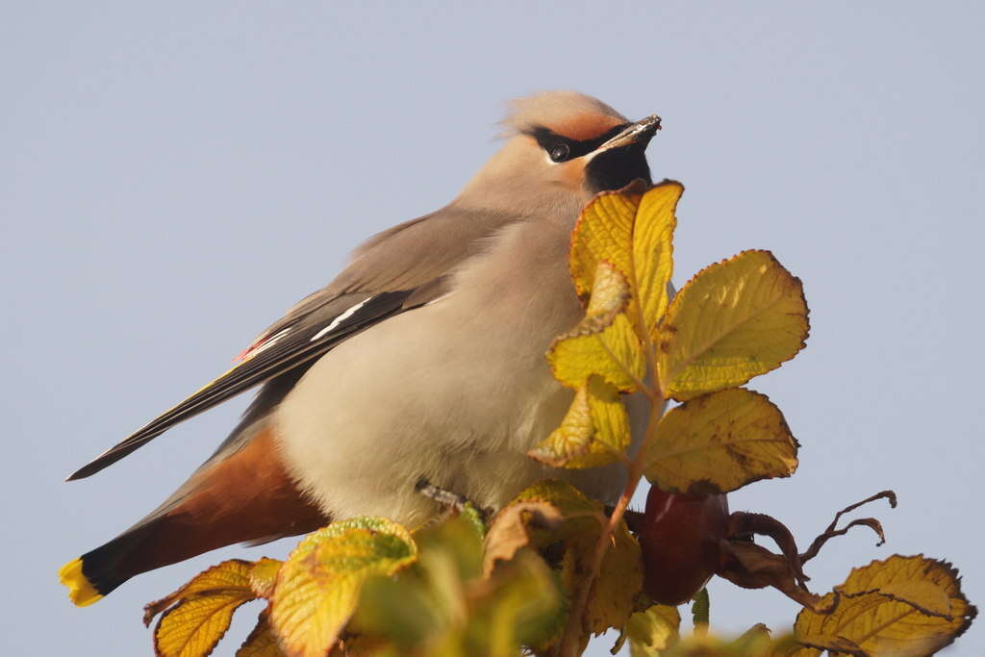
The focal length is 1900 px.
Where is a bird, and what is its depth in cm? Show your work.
Pixel: (404, 362)
Edge pixels: (79, 603), (655, 130)
Size in pixels = √((655 - 79)² + (603 - 130)²) = 745 px
True size ≈ 17.0 cm
Distance = focal length × true size / size in pixels = 1900 × 17.0 / 745 = 43.4 cm
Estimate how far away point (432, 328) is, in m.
0.419
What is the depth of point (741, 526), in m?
0.319
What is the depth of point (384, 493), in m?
0.407
